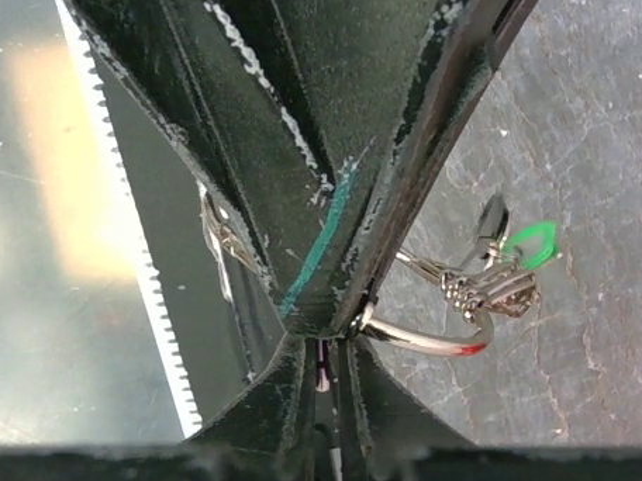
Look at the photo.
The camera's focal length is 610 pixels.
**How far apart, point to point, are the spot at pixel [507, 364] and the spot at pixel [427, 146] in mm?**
424 mm

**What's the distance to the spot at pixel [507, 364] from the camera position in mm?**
476 mm

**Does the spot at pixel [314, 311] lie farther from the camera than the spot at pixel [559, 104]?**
No

